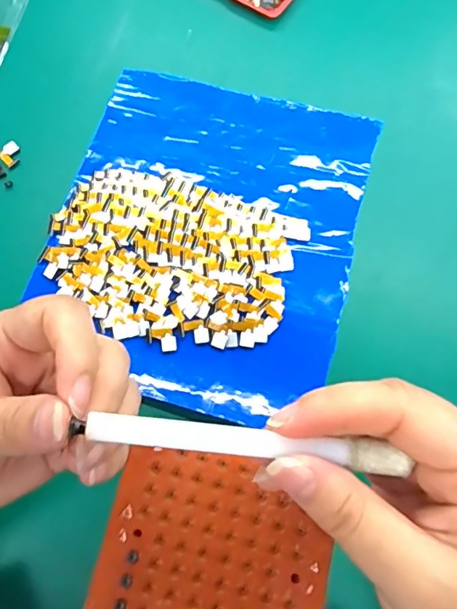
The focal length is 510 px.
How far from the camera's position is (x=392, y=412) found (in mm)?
159

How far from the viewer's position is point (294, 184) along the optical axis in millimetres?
348

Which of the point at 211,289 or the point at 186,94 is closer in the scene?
the point at 211,289

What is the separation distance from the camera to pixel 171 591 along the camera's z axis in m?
0.205

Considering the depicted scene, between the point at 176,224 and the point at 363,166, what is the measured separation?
0.135 meters

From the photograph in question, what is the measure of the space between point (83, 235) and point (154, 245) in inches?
1.90

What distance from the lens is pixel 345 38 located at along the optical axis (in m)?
0.381

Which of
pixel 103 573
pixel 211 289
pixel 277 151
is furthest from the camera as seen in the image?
pixel 277 151

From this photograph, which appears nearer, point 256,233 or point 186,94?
point 256,233

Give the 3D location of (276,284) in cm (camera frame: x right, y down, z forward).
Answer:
(3.0, -1.3, 32.6)

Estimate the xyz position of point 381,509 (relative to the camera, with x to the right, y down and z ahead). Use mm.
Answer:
(45, 60, 159)

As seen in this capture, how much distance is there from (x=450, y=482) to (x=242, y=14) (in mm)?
371

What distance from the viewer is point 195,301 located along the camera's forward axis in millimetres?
321

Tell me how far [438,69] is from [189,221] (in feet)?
0.712

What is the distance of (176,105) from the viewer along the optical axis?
1.223 feet

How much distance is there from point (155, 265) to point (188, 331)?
0.159 feet

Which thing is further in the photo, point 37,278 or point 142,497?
point 37,278

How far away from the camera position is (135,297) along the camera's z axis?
32.0 cm

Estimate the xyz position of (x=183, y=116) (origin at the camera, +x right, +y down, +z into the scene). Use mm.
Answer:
(-33, -139, 369)

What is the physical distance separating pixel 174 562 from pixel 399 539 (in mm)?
94

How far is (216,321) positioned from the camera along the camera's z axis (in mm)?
317

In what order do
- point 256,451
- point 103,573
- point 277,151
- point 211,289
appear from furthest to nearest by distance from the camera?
point 277,151 > point 211,289 > point 103,573 > point 256,451

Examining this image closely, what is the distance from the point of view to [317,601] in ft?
0.683
